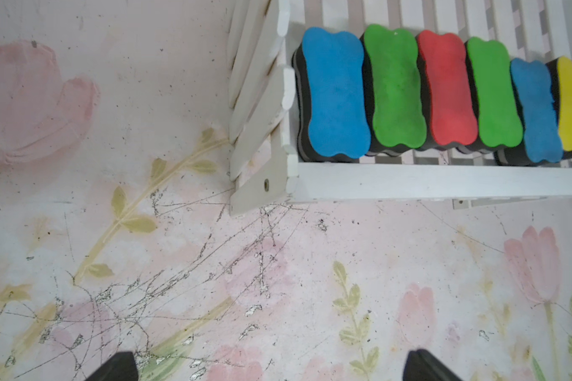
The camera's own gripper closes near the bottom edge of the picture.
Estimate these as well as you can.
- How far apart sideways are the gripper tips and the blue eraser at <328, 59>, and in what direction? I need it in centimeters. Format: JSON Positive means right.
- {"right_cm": 3.2}
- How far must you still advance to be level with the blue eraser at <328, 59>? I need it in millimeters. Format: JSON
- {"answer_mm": 116}
